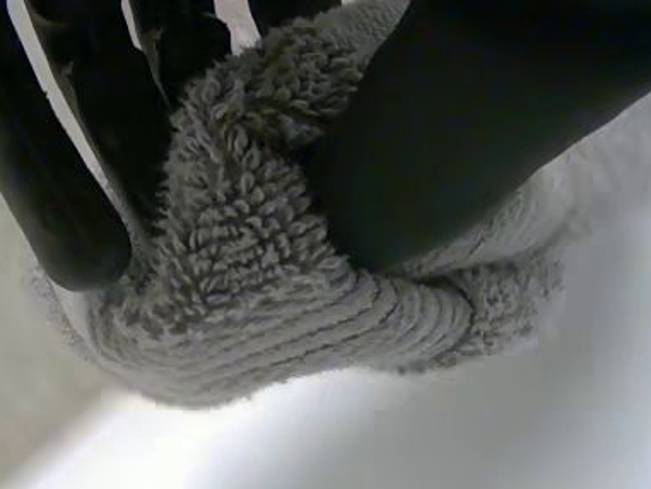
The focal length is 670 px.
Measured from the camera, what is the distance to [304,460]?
0.482m

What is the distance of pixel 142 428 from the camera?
66.3 cm

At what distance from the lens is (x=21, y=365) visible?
615 millimetres

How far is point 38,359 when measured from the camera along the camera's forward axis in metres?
0.621

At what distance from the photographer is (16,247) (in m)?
0.606

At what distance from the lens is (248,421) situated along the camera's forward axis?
0.569 m

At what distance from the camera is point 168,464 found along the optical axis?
1.914 ft
